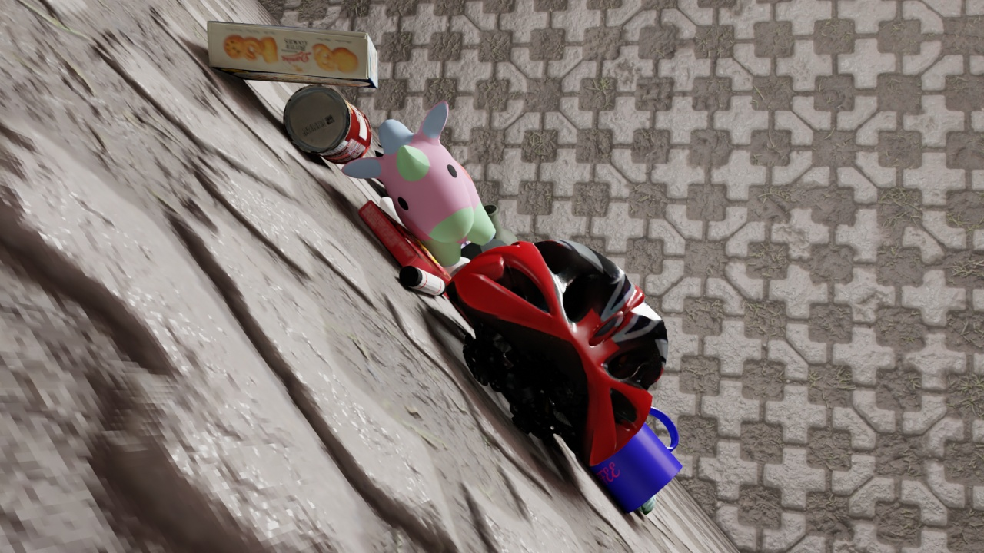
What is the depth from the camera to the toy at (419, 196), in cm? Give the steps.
Edge pixels: (380, 125), (496, 234)
True span parallel to the image plane ≈ 17.3 cm
Apparent span = √((496 - 380)² + (234 - 125)²) = 159 px
Focal length ≈ 710 px
Depth = focal length × true span / apparent span = 710 × 17.3 / 159 = 77.3 cm
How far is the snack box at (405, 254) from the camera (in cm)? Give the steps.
Edge pixels: (359, 208), (440, 295)
True span parallel to the image plane ≈ 13.1 cm
Apparent span = √((440 - 359)² + (295 - 208)²) = 119 px
Depth = focal length × true span / apparent span = 710 × 13.1 / 119 = 78.2 cm
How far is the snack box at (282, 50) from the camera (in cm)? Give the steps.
Edge pixels: (207, 48), (378, 61)
True span parallel to the image plane ≈ 16.9 cm
Apparent span = √((378 - 207)² + (61 - 48)²) = 171 px
Depth = focal length × true span / apparent span = 710 × 16.9 / 171 = 70.2 cm
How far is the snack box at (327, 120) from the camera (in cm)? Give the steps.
Edge pixels: (283, 124), (370, 125)
True span parallel to the image plane ≈ 9.4 cm
Apparent span = √((370 - 283)² + (125 - 124)²) = 87 px
Depth = focal length × true span / apparent span = 710 × 9.4 / 87 = 76.7 cm
